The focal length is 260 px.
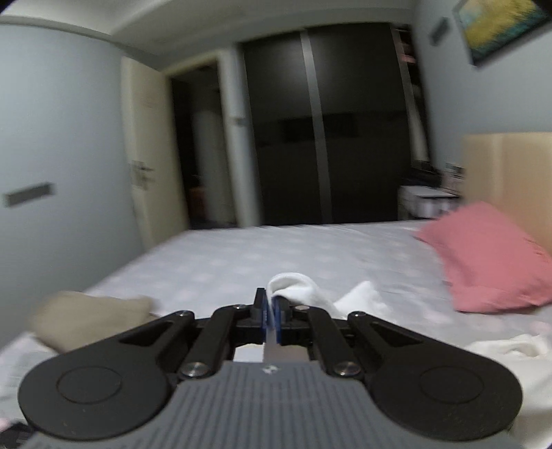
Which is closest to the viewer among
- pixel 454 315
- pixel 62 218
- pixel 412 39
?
pixel 454 315

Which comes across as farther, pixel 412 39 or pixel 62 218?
pixel 412 39

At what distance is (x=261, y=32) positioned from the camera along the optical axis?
2009mm

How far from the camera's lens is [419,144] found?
2.014 metres

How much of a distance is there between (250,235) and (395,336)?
148.7cm

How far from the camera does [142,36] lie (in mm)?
1691

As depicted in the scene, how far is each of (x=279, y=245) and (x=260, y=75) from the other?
1.826 meters

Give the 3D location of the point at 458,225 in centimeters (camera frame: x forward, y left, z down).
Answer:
(86.5, -74.7, -0.5)

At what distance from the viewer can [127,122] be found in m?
1.873

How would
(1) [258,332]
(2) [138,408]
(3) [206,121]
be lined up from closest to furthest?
(2) [138,408]
(1) [258,332]
(3) [206,121]

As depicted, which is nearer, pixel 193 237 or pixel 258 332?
pixel 258 332

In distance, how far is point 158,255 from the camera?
1377 millimetres

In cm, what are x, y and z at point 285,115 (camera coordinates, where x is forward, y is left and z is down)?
(228.5, -9.2, -102.7)

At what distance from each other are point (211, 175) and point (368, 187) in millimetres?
2332

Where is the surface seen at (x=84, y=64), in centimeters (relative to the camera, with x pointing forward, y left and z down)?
(132.7, 151.0, -129.5)

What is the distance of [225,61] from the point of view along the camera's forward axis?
2.195 m

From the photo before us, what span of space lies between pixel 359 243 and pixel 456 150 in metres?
1.186

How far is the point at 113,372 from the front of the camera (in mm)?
48

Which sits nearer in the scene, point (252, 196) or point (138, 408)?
point (138, 408)

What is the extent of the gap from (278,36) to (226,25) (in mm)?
529

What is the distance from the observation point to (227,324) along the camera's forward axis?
0.083 m

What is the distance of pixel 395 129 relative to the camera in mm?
2038

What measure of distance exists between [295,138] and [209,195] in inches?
75.21
